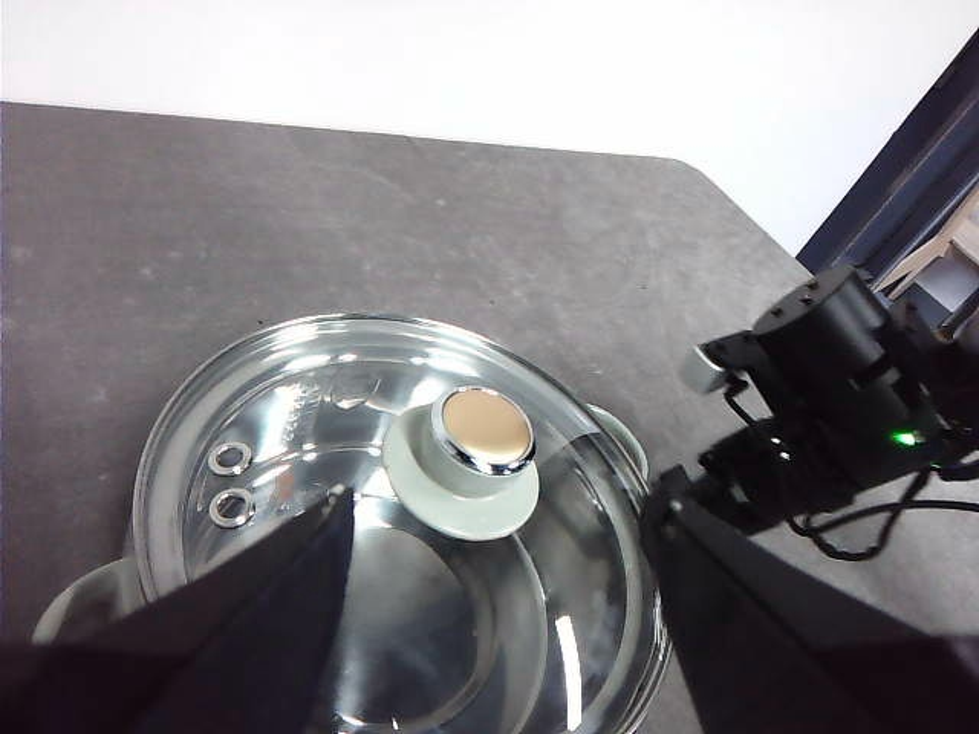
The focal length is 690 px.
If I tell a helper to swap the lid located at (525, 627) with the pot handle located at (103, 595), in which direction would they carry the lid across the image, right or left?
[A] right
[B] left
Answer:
[B] left
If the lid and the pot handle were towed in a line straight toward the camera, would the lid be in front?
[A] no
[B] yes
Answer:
[A] no
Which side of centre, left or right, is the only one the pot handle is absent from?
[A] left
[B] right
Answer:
[B] right
